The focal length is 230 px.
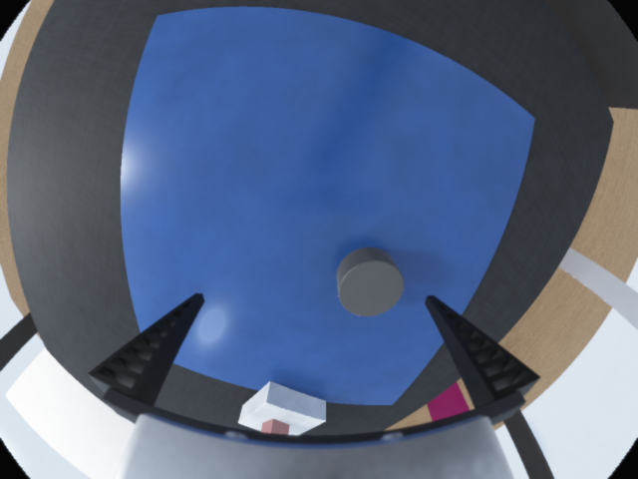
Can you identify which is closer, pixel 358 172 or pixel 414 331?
pixel 358 172

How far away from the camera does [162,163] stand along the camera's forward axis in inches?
6.66

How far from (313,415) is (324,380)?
0.185 ft

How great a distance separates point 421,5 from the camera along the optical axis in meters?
0.117

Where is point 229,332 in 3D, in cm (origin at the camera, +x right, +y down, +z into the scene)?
(-10.1, 10.5, 23.6)

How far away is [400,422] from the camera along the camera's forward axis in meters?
1.588

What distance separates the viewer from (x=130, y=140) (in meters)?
0.159

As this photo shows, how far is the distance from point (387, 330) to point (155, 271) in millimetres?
262

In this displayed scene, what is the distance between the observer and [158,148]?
164 millimetres

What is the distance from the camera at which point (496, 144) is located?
6.28 inches

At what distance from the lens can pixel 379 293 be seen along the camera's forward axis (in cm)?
18.2

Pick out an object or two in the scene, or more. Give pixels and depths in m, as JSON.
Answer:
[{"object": "box", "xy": [283, 409], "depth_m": 0.239}, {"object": "cylinder", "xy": [369, 281], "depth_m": 0.177}, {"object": "cube", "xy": [275, 427], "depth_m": 0.240}]

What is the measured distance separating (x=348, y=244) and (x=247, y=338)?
6.13 inches

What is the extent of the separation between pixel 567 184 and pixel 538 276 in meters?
0.131

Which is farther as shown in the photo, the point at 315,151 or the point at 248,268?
the point at 248,268

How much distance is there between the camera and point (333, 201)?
0.600ft

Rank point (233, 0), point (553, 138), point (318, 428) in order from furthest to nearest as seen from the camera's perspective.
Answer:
point (318, 428), point (553, 138), point (233, 0)

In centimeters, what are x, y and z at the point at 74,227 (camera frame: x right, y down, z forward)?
(-33.6, -1.7, 19.3)
